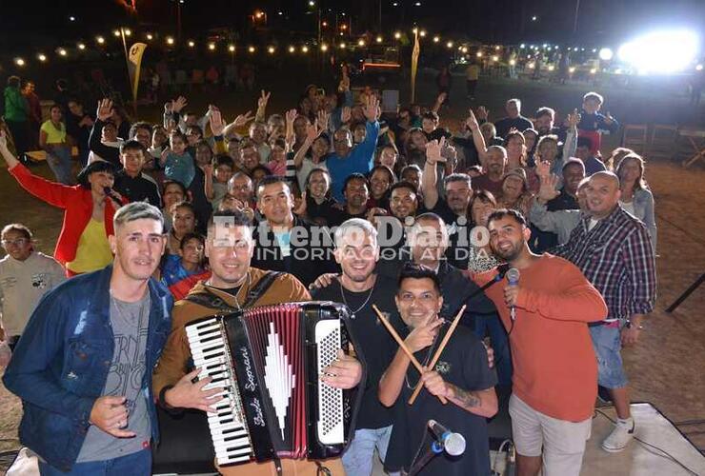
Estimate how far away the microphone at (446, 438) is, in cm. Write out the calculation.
Edges: (427, 426), (466, 447)
Real size across the line of sight ≈ 20.5 cm
Size in pixels = √((466 - 427)² + (447 - 426)²) = 44 px
Focal length ≈ 530 px
Distance = focal length × real size / size in pixels = 530 × 20.5 / 44 = 246.9 cm
